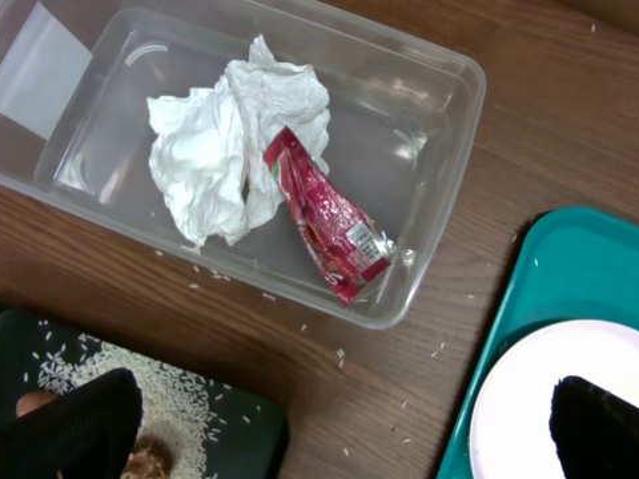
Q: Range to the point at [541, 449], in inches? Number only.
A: 12.8
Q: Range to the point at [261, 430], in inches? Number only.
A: 13.4
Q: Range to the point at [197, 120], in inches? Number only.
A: 14.4
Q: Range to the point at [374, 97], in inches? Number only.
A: 14.9
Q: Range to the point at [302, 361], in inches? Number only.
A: 13.8
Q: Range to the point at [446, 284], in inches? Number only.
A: 14.0
